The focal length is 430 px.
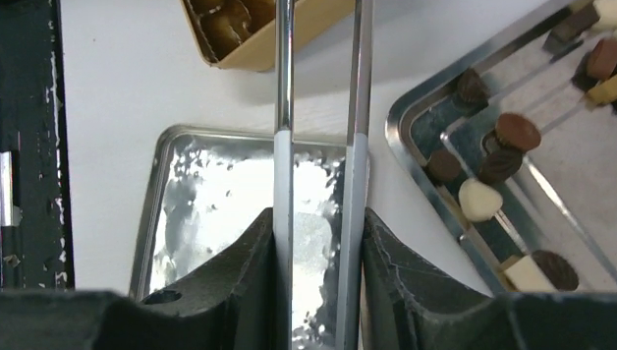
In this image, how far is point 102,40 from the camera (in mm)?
409

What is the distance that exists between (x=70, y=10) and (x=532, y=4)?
434mm

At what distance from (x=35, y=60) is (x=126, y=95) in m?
0.10

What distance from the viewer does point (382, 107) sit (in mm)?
359

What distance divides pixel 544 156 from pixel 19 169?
1.505 ft

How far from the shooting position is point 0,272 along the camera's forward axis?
378 mm

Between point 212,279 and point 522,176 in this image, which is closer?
point 212,279

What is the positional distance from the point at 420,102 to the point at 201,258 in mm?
222

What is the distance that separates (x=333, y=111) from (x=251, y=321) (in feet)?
1.00

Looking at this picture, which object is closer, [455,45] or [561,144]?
[561,144]

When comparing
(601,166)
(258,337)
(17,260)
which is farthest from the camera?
(17,260)

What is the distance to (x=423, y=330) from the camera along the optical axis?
44 mm

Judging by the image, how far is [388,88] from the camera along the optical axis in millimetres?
362

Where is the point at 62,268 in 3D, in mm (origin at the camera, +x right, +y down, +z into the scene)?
(-211, 81, 372)

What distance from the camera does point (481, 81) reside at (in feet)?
1.11

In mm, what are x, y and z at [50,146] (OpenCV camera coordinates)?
(-236, -26, 395)

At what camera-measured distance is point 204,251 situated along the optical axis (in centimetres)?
35.6

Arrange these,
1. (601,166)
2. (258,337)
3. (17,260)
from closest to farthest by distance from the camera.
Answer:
(258,337), (601,166), (17,260)

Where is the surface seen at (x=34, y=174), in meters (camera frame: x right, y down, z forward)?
(-0.248, -0.001, 0.392)

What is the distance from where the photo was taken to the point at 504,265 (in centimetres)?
31.9

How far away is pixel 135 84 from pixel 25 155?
0.395 feet

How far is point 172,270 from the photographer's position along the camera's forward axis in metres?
0.36

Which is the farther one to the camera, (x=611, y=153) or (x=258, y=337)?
(x=611, y=153)
